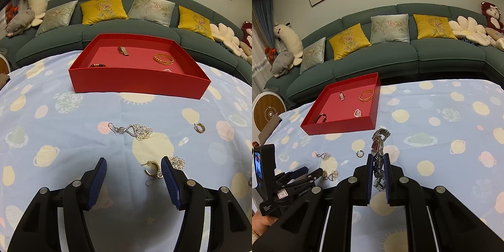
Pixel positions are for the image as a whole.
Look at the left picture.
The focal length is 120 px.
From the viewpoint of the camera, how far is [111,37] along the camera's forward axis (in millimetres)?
301

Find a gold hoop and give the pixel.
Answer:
(151, 170)

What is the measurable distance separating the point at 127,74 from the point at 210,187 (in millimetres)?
200

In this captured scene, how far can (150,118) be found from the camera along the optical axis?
17.4cm

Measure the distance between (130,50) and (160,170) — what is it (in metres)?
0.340

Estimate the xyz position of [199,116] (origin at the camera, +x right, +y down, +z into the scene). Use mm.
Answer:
(128, -17, 181)

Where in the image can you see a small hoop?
[199,127]

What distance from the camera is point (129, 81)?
18.0 cm

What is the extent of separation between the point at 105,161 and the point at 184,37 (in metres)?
1.022

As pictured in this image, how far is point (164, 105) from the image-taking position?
0.189 meters

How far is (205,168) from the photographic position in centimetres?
13.1

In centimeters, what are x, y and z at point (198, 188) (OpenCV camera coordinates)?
(4.9, 4.3, 6.3)

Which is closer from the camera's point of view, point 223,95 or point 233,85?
point 223,95

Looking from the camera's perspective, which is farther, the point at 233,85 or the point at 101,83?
the point at 233,85

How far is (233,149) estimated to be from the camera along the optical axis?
0.146m

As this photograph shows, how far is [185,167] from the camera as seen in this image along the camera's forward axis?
0.437 feet

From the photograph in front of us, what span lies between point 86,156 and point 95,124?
0.155 ft

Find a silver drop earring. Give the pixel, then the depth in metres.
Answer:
[133,131], 0.161 metres

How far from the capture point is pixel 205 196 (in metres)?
0.058

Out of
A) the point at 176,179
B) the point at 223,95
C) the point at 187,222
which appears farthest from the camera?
the point at 223,95
